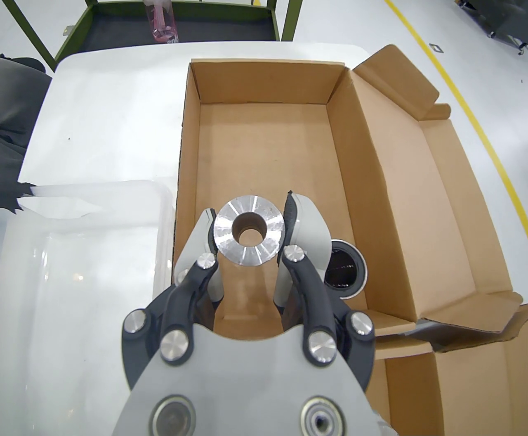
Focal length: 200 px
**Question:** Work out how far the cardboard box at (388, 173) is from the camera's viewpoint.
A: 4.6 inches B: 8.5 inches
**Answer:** B

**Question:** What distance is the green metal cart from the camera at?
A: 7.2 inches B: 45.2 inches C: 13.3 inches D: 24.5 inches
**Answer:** D

